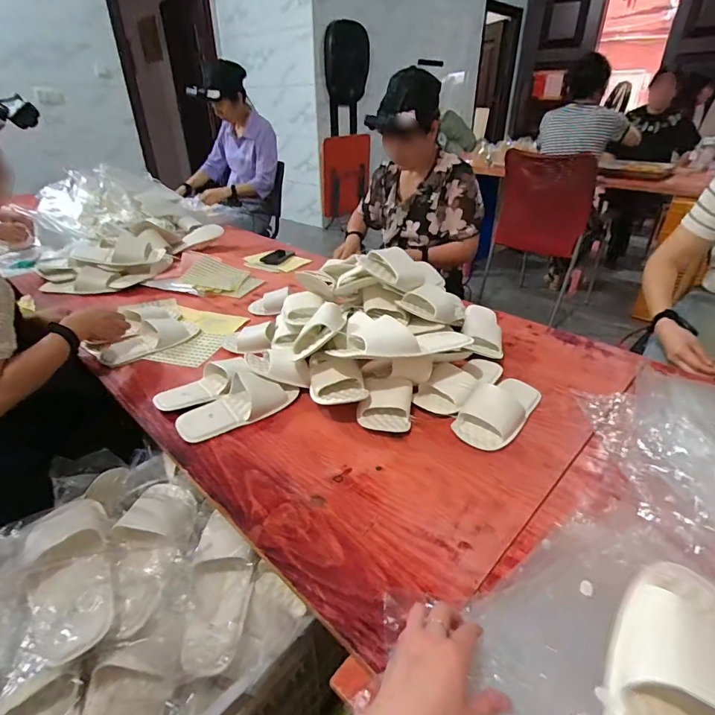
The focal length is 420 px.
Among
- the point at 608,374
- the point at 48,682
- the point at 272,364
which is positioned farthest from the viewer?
the point at 608,374

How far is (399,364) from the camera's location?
0.79m

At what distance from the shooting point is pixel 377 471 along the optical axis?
0.68m

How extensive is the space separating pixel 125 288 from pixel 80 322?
0.49m

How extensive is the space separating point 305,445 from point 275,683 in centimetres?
34.1

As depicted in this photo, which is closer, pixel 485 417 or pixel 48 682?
pixel 48 682

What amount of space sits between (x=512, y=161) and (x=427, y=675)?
2452mm

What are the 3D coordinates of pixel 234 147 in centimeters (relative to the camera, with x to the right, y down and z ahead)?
(-65.8, -112.9, 226.7)

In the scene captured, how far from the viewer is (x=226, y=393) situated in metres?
0.83

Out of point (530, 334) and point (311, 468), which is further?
point (530, 334)

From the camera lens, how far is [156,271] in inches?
54.21

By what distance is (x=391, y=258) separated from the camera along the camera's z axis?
920mm

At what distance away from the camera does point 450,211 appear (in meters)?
1.47

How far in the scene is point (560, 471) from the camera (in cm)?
67.9

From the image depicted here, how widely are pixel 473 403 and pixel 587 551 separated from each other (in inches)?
11.66

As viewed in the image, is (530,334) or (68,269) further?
(68,269)

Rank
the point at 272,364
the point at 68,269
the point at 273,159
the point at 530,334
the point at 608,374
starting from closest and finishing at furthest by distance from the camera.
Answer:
the point at 272,364
the point at 608,374
the point at 530,334
the point at 68,269
the point at 273,159

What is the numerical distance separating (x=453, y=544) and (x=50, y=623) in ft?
1.61

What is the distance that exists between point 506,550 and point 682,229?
1078 millimetres

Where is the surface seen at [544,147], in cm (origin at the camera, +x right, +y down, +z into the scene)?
(104.2, -116.7, 235.1)

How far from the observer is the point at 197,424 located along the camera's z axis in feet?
2.46

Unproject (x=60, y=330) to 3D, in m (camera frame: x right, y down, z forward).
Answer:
(-0.552, -0.051, 0.785)

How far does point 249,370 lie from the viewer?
32.47 inches
